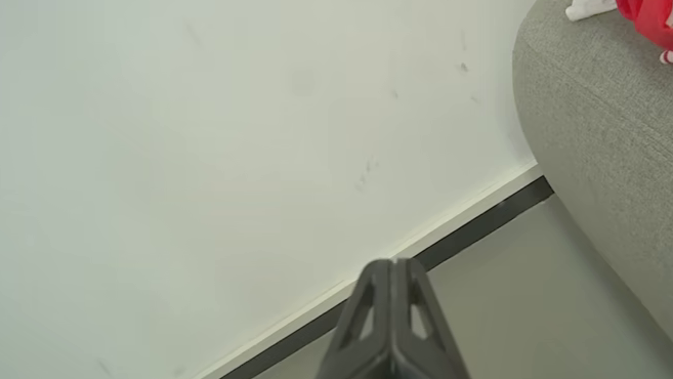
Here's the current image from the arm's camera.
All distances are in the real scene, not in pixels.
(1) How far is point (333, 113) located from point (302, 66)? Round it. Tell me briefly.
Solution: It comes to 0.07 metres.
(2) Which one is deeper in the image, point (548, 350) or point (612, 236)? Tell me briefly.
Solution: Point (548, 350) is the more distant one.
(3) how far away is point (302, 66) from the camera in this shot
Round it. Tell me briefly.
Solution: I'd estimate 0.64 metres.
(4) Work out which of point (333, 113) and point (298, 340) is closer to the camera. Tell me briefly.
Solution: I'd say point (333, 113).
(5) Point (89, 175) — depth? Round it. Tell me briefly.
Solution: 0.71 metres from the camera.
(6) how far away is point (421, 137) from the camera in this shot
Round it. Tell me briefly.
Solution: That's 0.68 metres.
(7) Point (612, 236) from point (548, 350), distance? Round it. Tell me briefly.
Solution: My estimate is 0.27 metres.
